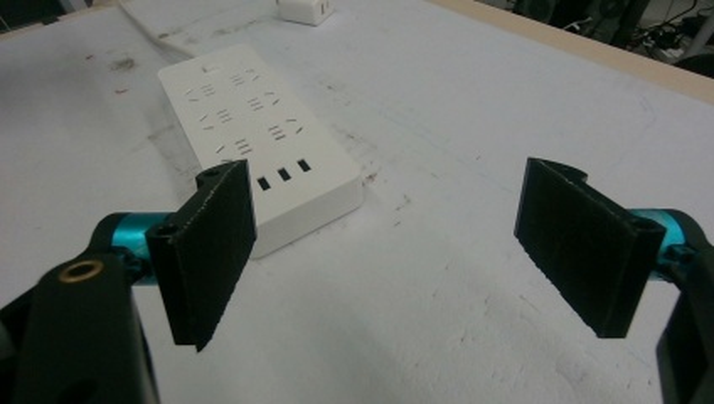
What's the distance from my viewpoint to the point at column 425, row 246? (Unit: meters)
0.227 meters
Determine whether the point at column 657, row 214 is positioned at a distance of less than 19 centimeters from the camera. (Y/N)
Y
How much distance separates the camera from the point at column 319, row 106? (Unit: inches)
12.8 inches
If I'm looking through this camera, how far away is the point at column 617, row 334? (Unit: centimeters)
8.0 centimeters
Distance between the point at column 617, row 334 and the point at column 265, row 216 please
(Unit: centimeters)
17.2 centimeters
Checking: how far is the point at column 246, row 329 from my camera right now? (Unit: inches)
7.8 inches
